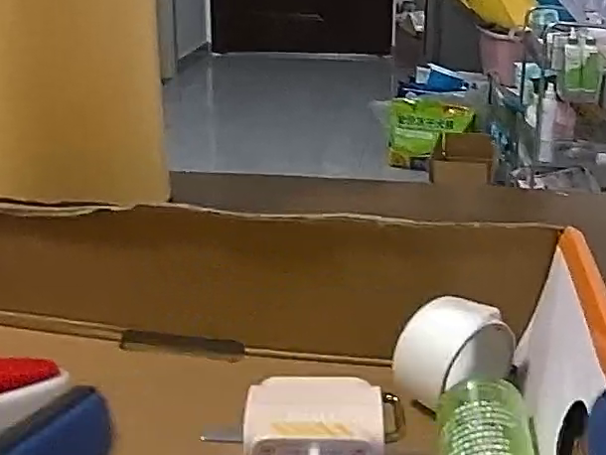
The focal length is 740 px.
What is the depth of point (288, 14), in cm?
456.0
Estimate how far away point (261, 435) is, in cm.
21.4
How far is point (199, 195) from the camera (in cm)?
50.0
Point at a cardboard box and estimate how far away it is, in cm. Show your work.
Position in the image: (462, 160)
Opposite edges: (430, 158), (495, 158)
Size in pixels = 495 − 430 = 65 px
Actual size ≈ 19.0 cm
Depth = focal length × actual size ÷ size in pixels = 740 × 19.0 ÷ 65 = 216.3 cm
